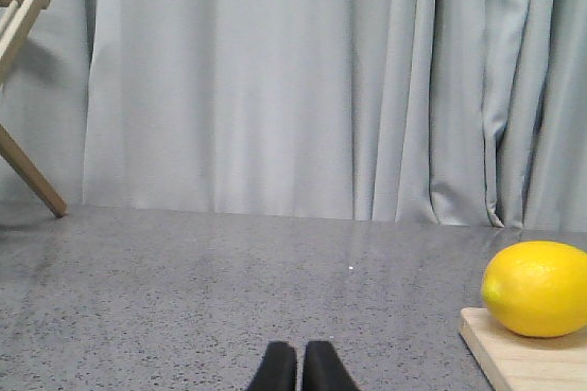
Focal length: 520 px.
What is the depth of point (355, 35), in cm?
68.6
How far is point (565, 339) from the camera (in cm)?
36.4
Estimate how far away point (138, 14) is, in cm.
65.6
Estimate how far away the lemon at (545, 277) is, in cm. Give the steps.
Real size ≈ 6.6 cm
Endpoints: (545, 241), (545, 337)
Size in the image = 337 − 241 = 96 px
Distance from the camera = focal length × real size / size in the image = 520 × 6.6 / 96 = 35.8 cm
